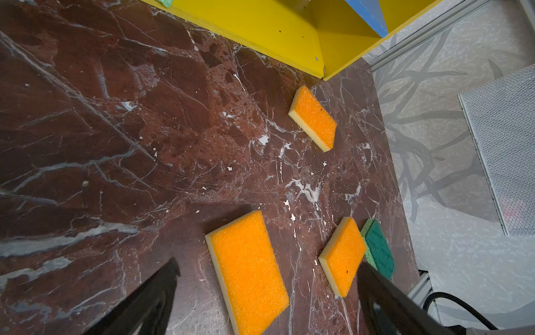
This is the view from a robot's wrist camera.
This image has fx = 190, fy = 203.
<question>Suppose scene points in front of the lens get negative z values. Which object's z is the maximum of the two, the orange sponge at (248, 272) or the green-topped sponge at (377, 254)?</question>
<answer>The orange sponge</answer>
<question>If this photo were rotated 90 degrees counterclockwise, would the green-topped sponge at (377, 254) end up nearer the top or bottom?</question>
<answer>Top</answer>
<question>If x-coordinates increased from the right edge toward the left edge, would the orange sponge at (248, 272) have a higher x-coordinate than the green-topped sponge at (377, 254)?</question>
<answer>Yes</answer>
